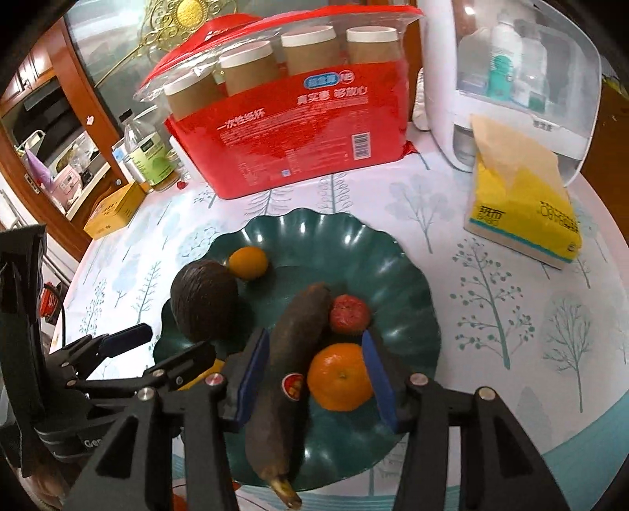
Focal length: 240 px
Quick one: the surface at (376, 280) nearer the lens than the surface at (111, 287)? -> Yep.
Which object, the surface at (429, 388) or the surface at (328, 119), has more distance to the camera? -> surface at (328, 119)
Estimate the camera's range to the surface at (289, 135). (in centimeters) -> 23.6
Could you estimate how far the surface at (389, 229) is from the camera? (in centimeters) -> 23.3
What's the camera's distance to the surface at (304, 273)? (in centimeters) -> 21.6
